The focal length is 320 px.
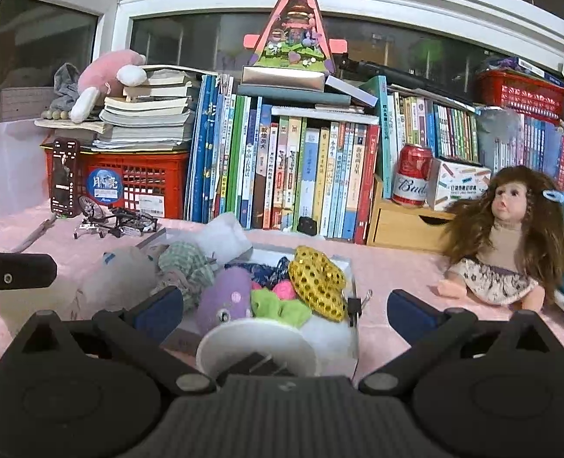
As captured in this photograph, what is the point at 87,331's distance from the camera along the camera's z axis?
73mm

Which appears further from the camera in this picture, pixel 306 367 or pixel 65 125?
pixel 65 125

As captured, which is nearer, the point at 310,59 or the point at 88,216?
the point at 88,216

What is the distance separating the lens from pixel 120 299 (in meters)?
0.293

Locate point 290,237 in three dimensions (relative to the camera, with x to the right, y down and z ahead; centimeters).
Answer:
(1.7, 1.7, 61.1)

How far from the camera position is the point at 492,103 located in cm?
55.9

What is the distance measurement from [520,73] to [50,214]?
1.051 metres

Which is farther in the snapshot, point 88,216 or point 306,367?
point 88,216

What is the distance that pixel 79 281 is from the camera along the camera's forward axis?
1.216 feet

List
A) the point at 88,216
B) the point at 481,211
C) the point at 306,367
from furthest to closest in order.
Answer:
1. the point at 88,216
2. the point at 481,211
3. the point at 306,367

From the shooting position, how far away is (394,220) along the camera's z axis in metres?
0.586

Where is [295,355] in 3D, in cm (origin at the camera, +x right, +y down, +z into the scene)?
(0.9, 8.4, 20.3)

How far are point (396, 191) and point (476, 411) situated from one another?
1.865ft

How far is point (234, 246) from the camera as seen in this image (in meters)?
0.431

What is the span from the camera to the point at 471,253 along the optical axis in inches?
18.04

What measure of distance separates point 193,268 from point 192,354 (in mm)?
109

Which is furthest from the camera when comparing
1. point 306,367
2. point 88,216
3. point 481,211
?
point 88,216

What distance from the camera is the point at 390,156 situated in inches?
23.74

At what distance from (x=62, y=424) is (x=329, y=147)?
0.606m

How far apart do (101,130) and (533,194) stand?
2.515 ft

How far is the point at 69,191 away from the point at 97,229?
6.00 inches

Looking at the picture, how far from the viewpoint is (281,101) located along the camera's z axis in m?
0.578

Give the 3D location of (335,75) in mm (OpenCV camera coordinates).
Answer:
(111, -317, 608)
